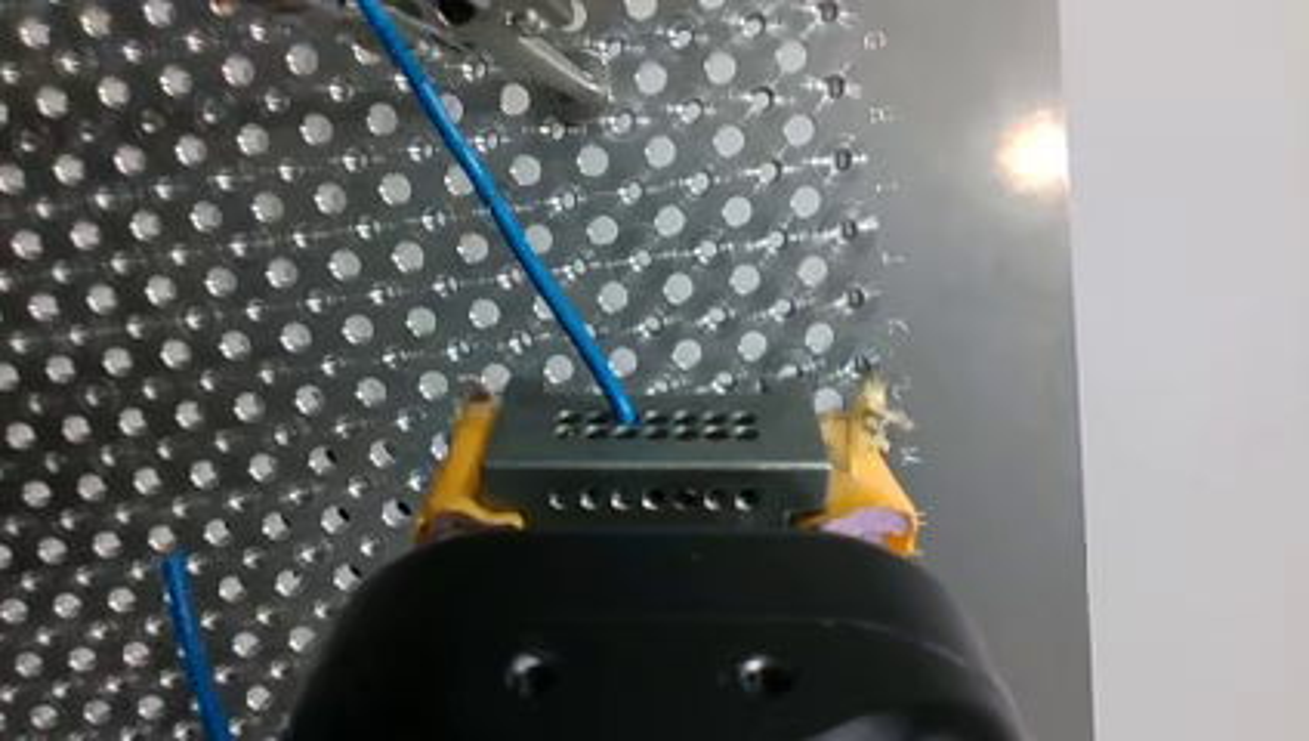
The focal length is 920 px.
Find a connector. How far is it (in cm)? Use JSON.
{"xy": [649, 439], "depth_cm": 11.6}
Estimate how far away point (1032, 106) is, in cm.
25.7
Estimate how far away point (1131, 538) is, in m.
0.28
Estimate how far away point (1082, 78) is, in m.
0.26
